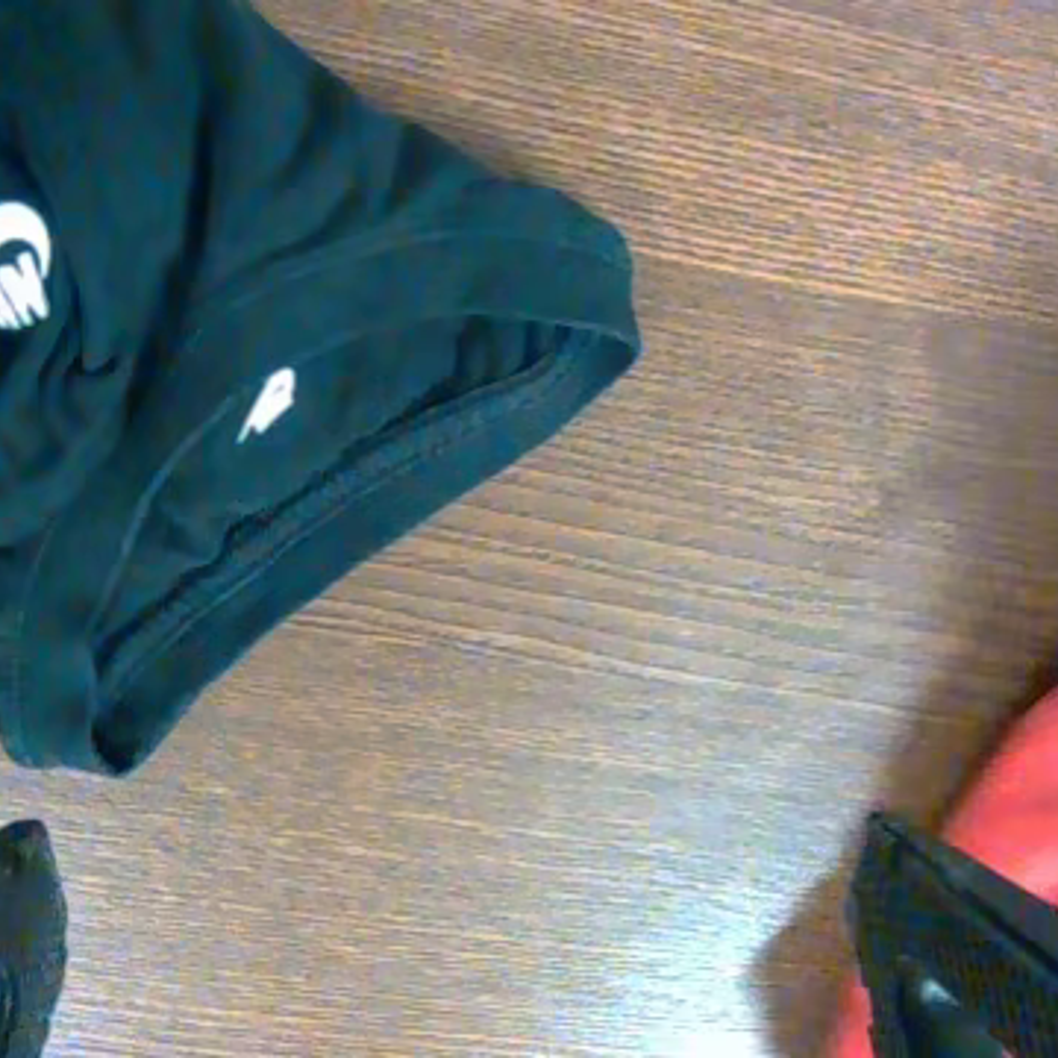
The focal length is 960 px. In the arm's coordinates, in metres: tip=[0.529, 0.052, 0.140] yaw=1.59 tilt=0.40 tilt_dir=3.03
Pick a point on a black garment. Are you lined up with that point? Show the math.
Black garment: at (189, 321)
Where the gripper would land: (427, 631)
Offset right in the picture ≈ -0.052 m
Offset up in the picture ≈ 0.071 m
Picture right, in the arm's axes = (cos(yaw), sin(yaw)) = (cos(1.59), sin(1.59)) = (-0.019, 1.000)
Picture up, in the arm's axes = (-sin(yaw), cos(yaw)) = (-1.000, -0.019)
Move = offset right * picture right + offset up * picture up = -0.052 * (-0.019, 1.000) + 0.071 * (-1.000, -0.019) = (-0.070, -0.053) m
New position = tip + move = (0.529, 0.052) + (-0.070, -0.053) = (0.459, -0.001) m
Length of the move = sqrt((-0.070)^2 + (-0.053)^2) = 0.088 m
Lined up (within 0.02 m)? 0.088 >= 0.02, so no
